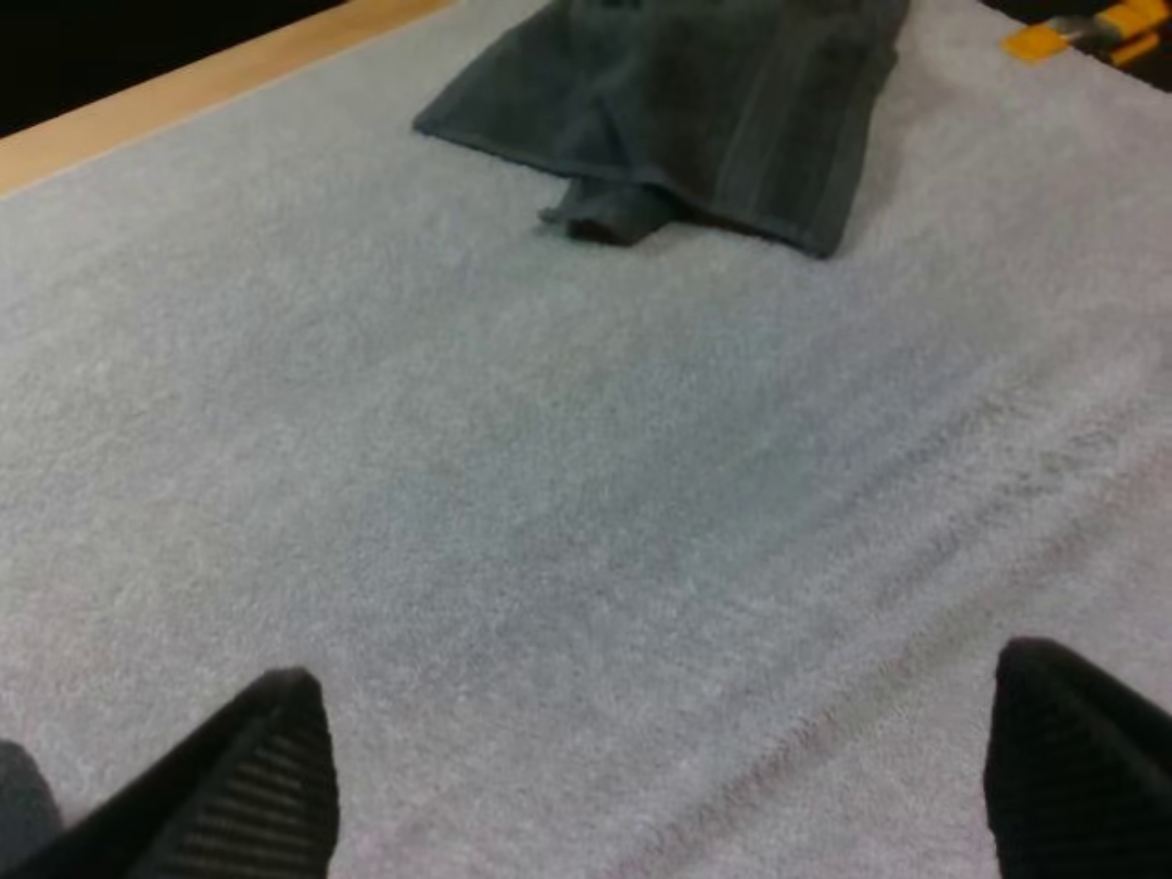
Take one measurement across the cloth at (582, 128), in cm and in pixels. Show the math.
Real size: about 24.6 cm
Endpoints: (418, 128), (867, 128)
Size in pixels = 867 - 418 = 449 px
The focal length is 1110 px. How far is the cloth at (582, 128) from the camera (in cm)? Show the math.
Depth = focal length * real size / size in pixels = 1110 * 24.6 / 449 = 60.8 cm
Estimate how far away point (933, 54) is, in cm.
66.9
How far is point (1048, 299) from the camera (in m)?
0.539
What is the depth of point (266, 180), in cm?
59.3
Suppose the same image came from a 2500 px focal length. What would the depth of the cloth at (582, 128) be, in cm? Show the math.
Depth = focal length * real size / size in pixels = 2500 * 24.6 / 449 = 137.0 cm
